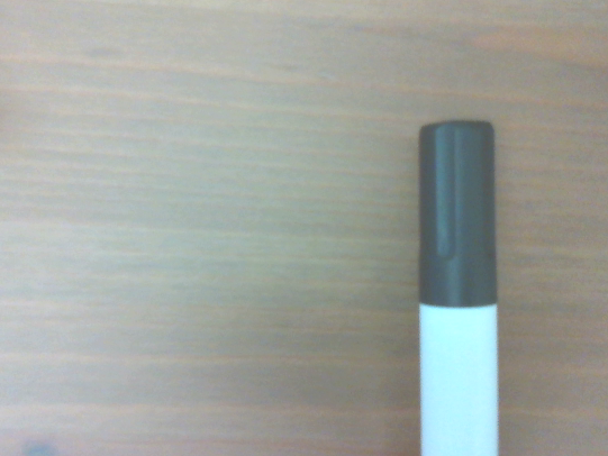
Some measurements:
1. i need the depth for the marker seen at (459, 306)
Use cm. Round it.
About 14cm from the camera.
2. What's the camera's distance to pixel (348, 321) in cm? Round it.
16cm.
3. How far from the camera would you say pixel (338, 235) is in cm? Round it.
16cm from the camera.
4. Give the depth of pixel (287, 8) relative to the camera. Use cm. Round it.
Somewhere near 15cm.
5. What's the distance to pixel (307, 377) from the camera position in cm? Round it.
16cm from the camera.
6. What's the depth to pixel (387, 36) in cm? Round it.
About 15cm.
